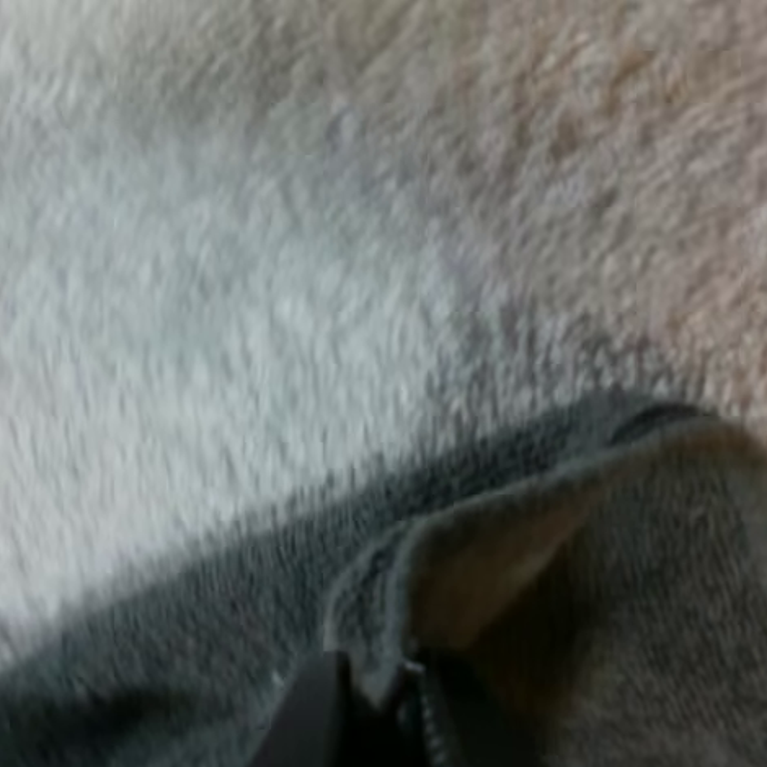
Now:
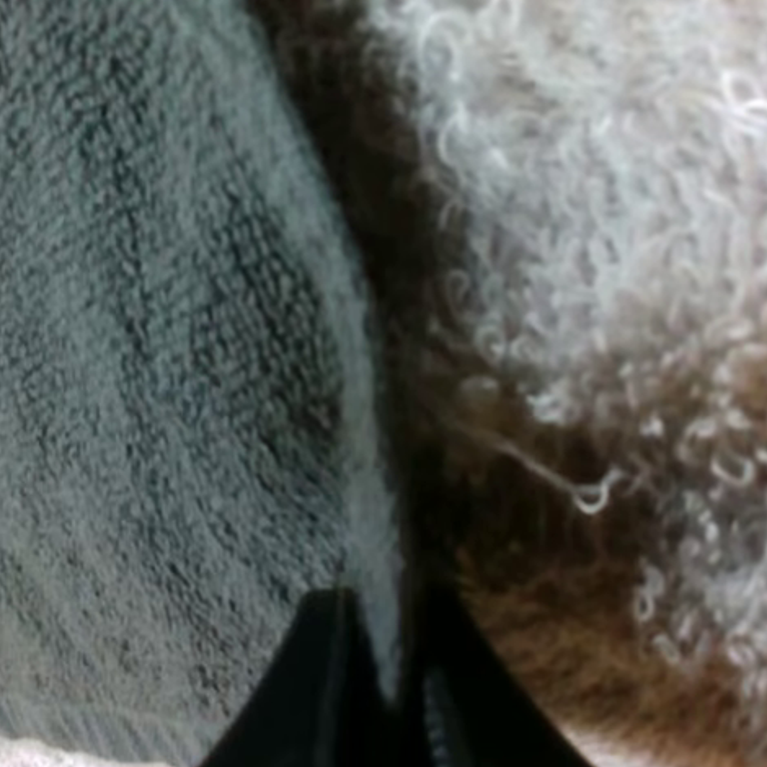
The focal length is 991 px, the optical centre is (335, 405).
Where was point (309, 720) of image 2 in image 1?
on the gripper
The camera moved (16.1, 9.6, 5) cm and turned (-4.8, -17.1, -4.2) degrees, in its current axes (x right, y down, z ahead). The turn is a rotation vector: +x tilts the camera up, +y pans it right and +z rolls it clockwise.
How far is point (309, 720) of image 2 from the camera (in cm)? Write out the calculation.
Match in image 1: it moves with the camera, so can't triangulate
Depth by eye: about 7.6 cm
